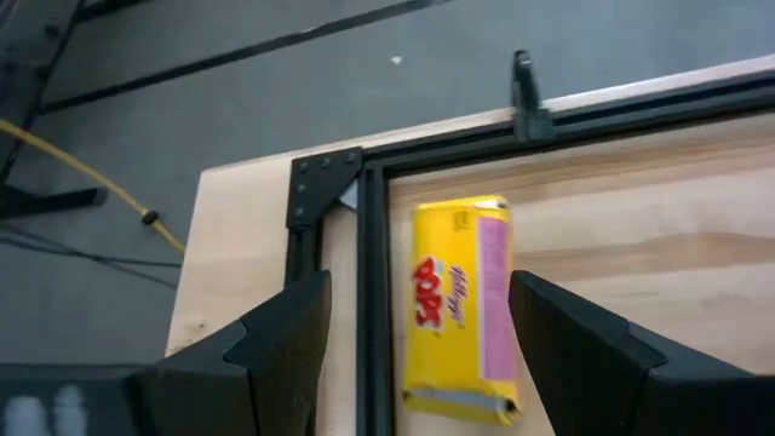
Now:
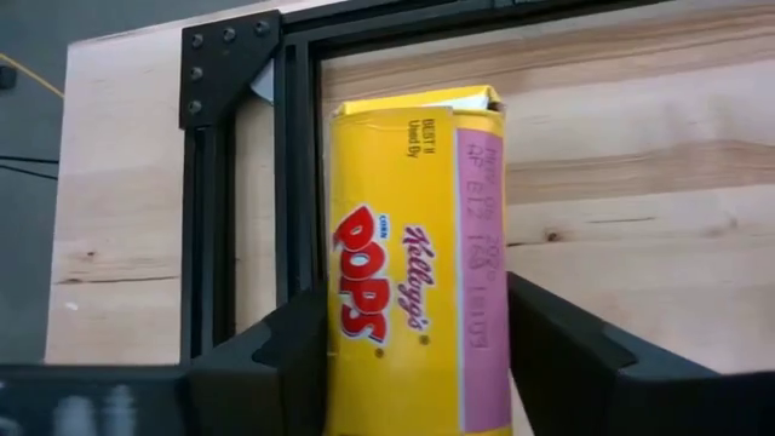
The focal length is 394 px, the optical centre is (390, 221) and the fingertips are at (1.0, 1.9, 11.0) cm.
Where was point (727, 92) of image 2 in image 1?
[700, 197]
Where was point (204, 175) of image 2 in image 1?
[301, 261]
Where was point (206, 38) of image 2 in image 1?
[309, 165]
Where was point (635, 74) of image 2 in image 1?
[626, 186]
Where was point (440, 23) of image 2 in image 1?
[477, 153]
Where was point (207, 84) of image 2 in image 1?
[308, 196]
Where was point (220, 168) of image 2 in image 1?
[312, 257]
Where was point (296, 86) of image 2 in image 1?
[373, 196]
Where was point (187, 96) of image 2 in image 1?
[293, 204]
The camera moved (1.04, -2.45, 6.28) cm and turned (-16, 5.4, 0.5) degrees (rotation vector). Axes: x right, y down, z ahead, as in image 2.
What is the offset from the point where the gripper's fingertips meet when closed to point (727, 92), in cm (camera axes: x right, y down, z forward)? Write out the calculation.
Match in image 1: (700, 197)
Lens distortion: small
Corrected for the turn = (700, 197) rotated by (16, -5.4, -0.5) degrees = (658, 85)
Parallax in x = 658 − 727 = -69 px
Pixels from centre = 658 − 390 = 268 px
Depth = (focal length × move right − pixels from centre × move ahead) ÷ parallax = (394 × 1.04 − 268 × 6.28) ÷ (-69) = (409.76 − 1683.04) ÷ (-69) = -1273.28 ÷ (-69) = 18.5 cm
Right of the camera ≈ 16.1 cm
Down from the camera ≈ -6.1 cm
Offset = (right, down, depth) − fingertips = (16.1, -6.1, 18.5) − (1.0, 1.9, 11.0) = (15.1, -8.0, 7.5) cm
Would closing now pinch that exact spot? no
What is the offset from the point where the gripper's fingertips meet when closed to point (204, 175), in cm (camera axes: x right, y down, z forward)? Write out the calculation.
Match in image 1: (301, 261)
Lens distortion: small
Corrected for the turn = (301, 261) rotated by (16, -5.4, -0.5) degrees = (259, 151)
Parallax in x = 259 − 204 = 55 px
Pixels from centre = 259 − 390 = -131 px
Depth = (focal length × move right − pixels from centre × move ahead) ÷ parallax = (394 × 1.04 − (-131) × 6.28) ÷ 55 = (409.76 − (-822.68)) ÷ 55 = 1232.44 ÷ 55 = 22.4 cm
Right of the camera ≈ -10.7 cm
Down from the camera ≈ -2.7 cm
Offset = (right, down, depth) − fingertips = (-10.7, -2.7, 22.4) − (1.0, 1.9, 11.0) = (-11.7, -4.6, 11.4) cm
Would closing now pinch that exact spot? no
